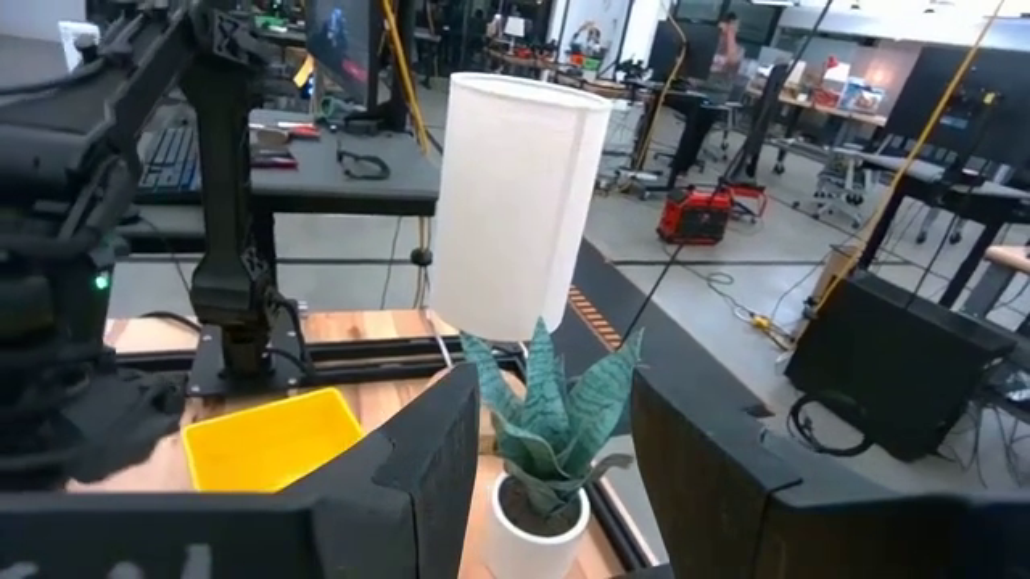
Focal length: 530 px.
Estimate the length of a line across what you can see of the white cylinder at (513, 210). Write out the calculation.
Physical span ≈ 14.5 cm
Endpoints: (440, 199), (585, 221)
Span in the image = √((585 - 440)² + (221 - 199)²) = 147 px
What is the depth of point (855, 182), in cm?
487.2
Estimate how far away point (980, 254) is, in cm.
234.9
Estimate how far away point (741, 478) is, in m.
0.066
